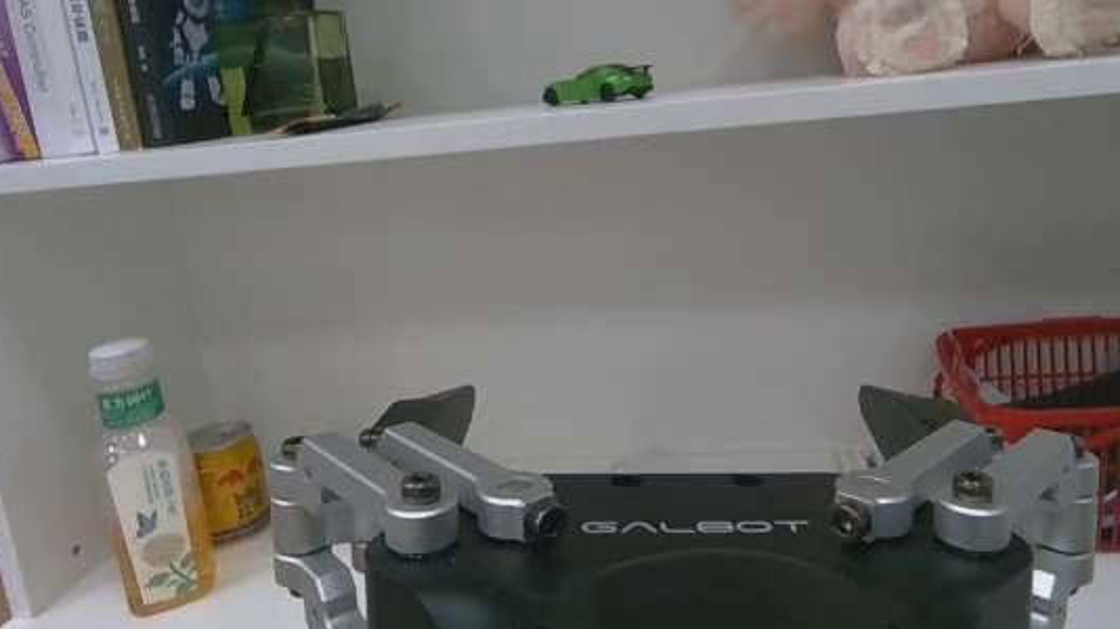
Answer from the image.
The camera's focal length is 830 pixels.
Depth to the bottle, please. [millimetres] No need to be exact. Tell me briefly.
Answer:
Roughly 597 millimetres.
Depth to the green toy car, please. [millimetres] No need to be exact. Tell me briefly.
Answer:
Roughly 543 millimetres.
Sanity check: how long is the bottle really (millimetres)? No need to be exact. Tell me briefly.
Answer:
About 204 millimetres.
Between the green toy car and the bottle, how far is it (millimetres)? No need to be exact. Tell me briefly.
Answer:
Around 435 millimetres.
